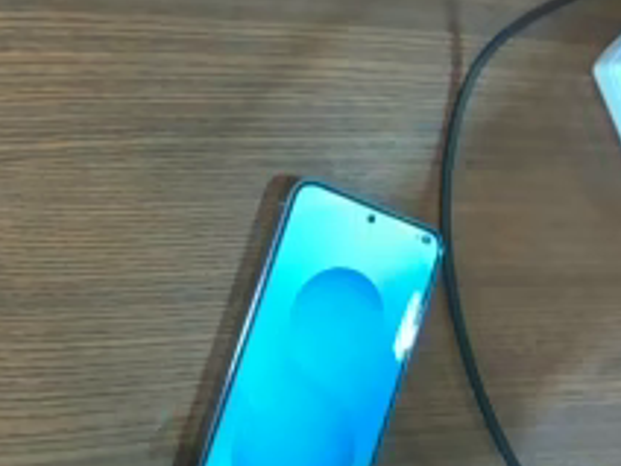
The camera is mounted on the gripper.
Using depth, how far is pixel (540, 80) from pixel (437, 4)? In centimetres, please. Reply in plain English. Best guess: 5.9 centimeters.
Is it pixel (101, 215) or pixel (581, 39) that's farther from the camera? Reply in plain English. Pixel (581, 39), by depth.
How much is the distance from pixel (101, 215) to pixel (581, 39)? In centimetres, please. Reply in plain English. They're about 22.5 centimeters apart.
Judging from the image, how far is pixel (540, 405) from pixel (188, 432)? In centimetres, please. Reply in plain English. Straight line: 16.2 centimeters.
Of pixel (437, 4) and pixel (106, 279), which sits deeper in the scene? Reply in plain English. Pixel (437, 4) is deeper.
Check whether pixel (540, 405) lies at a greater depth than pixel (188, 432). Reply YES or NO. YES
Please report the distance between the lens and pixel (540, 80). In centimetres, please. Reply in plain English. 42.2 centimeters from the camera.
